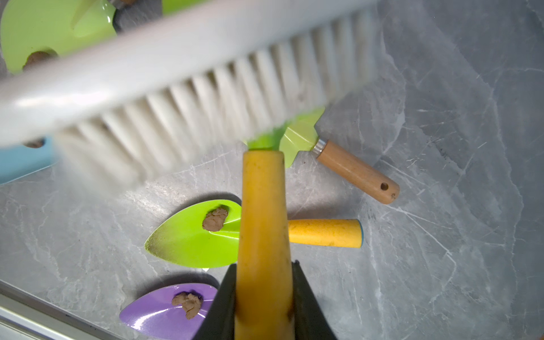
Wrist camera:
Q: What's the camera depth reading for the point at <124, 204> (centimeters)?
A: about 19.7 cm
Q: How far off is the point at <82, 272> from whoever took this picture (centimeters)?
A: about 20.6 cm
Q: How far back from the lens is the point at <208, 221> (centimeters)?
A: about 19.6 cm
